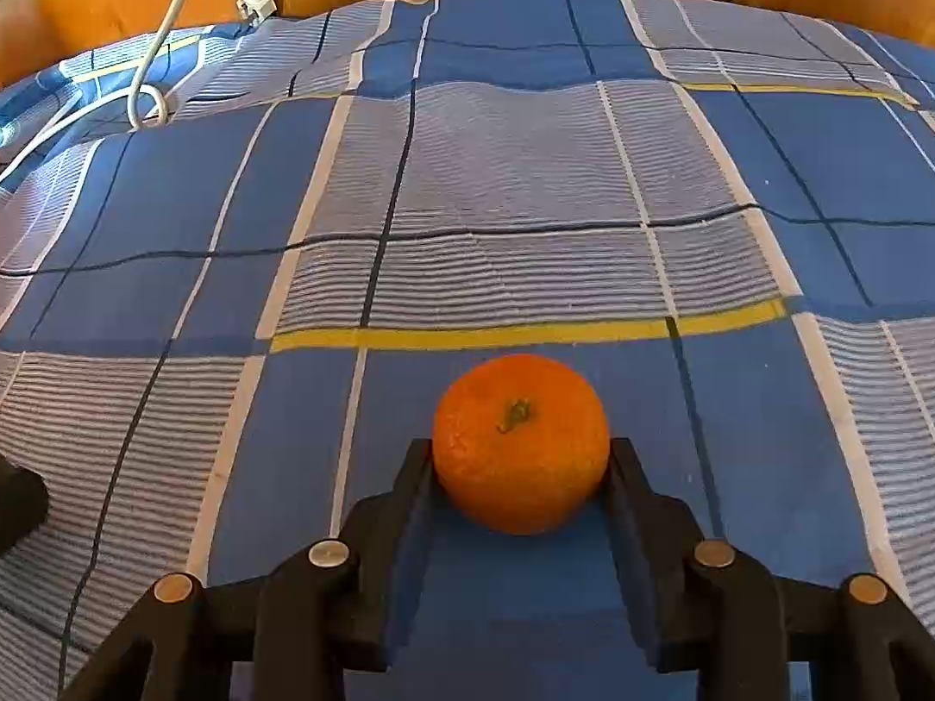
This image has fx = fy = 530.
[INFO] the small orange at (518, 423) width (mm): 37
